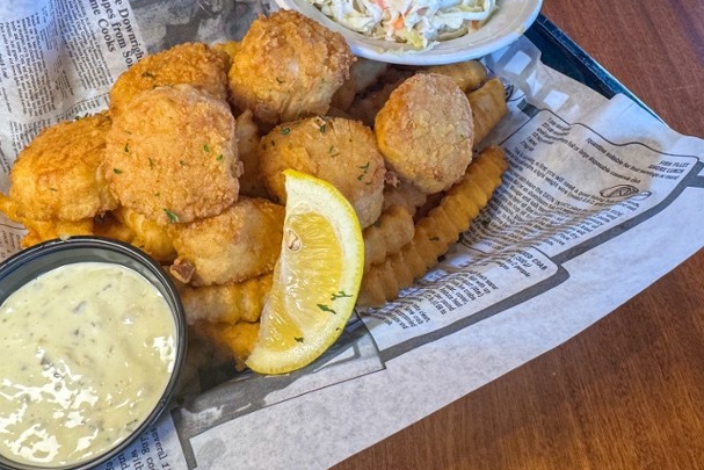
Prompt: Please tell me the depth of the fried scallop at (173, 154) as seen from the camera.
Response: 31.8 cm

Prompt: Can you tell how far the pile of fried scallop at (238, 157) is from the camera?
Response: 33.4 cm

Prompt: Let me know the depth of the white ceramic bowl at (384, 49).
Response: 39.4 cm

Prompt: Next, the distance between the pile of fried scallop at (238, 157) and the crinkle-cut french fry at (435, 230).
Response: 8.1 cm

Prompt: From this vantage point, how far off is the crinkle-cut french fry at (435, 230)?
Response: 35.8 cm

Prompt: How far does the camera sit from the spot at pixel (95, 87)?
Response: 41.5 cm

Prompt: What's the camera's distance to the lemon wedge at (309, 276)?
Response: 30.8 cm

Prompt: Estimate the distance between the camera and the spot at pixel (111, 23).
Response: 42.0 cm

